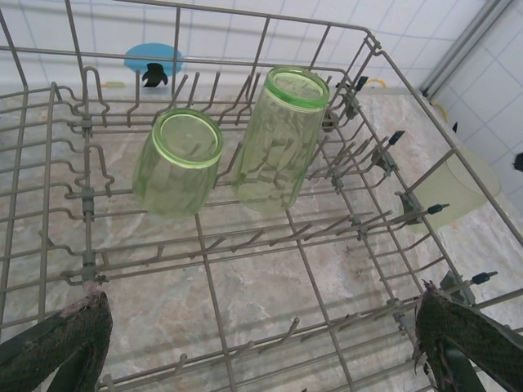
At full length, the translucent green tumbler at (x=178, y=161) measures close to 10.9 cm.
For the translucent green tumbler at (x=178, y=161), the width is 6.9 cm.
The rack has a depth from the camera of 33.5 cm.
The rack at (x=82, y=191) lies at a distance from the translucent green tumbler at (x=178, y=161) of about 13.7 cm.
